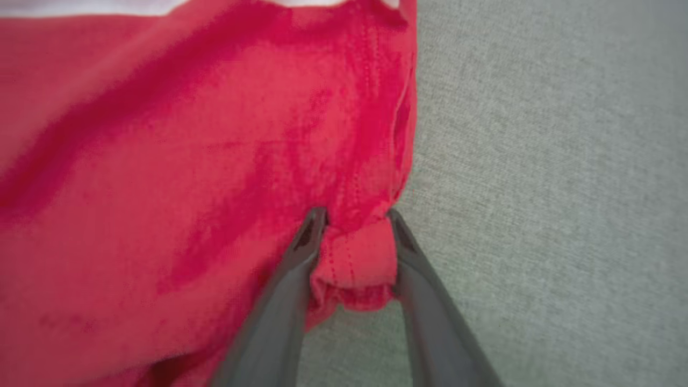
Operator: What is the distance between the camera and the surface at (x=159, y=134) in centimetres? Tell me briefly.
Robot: About 10.1 centimetres from the camera.
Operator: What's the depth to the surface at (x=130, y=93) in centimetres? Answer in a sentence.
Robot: The surface at (x=130, y=93) sits about 9.8 centimetres away.
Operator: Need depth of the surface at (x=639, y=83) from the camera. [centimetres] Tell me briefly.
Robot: 12.2 centimetres or so.
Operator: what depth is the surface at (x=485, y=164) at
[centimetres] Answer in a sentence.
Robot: It's 10.5 centimetres away.
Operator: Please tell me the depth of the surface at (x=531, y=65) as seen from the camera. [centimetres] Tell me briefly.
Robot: 11.9 centimetres from the camera.
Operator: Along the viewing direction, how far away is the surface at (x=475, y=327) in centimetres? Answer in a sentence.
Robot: The depth is 9.2 centimetres.
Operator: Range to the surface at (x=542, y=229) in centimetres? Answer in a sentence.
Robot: The depth is 10.1 centimetres.
